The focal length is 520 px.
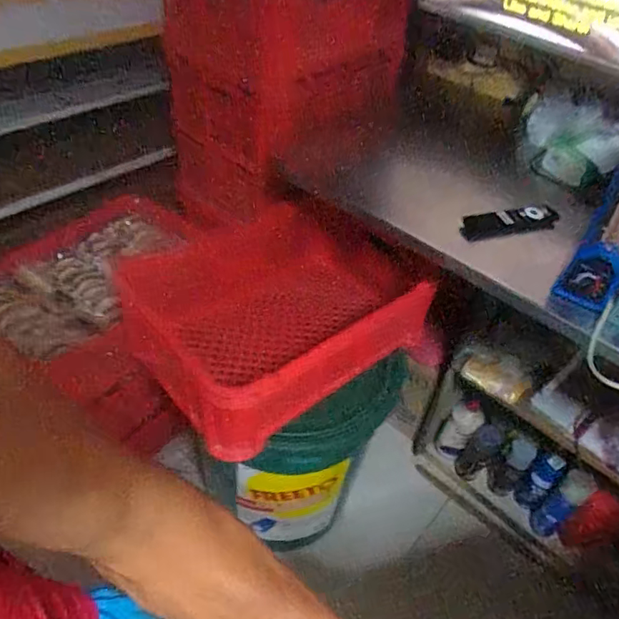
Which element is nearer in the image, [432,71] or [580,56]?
[580,56]

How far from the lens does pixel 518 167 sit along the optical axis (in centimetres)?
118.1

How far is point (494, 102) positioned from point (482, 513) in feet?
3.42

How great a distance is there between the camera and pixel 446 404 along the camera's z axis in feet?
4.50

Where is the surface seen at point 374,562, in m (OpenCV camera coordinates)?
(0.177, 0.687, 1.420)

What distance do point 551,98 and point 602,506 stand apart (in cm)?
94.2

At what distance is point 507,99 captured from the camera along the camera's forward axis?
1.19 m

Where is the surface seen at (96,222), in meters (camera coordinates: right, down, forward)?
(-0.493, -0.201, 1.209)

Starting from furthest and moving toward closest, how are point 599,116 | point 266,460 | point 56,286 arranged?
point 56,286 > point 599,116 > point 266,460

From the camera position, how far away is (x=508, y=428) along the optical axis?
1338 millimetres

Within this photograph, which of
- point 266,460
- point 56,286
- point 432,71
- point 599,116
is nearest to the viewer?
point 266,460

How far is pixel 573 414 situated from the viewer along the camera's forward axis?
1.14 meters

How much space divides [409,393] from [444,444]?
0.17 m

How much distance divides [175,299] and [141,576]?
69.4 cm

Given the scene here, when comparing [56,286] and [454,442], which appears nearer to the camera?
[56,286]

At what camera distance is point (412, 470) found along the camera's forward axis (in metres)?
1.44

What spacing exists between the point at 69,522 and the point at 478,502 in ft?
4.26

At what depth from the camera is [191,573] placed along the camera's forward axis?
0.34 m

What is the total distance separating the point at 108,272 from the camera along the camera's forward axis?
1166 mm

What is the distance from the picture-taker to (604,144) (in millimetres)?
1005

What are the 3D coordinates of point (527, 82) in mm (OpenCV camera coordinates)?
(458, -476, 1098)

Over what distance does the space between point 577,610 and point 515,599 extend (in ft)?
0.45

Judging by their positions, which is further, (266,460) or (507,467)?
(507,467)
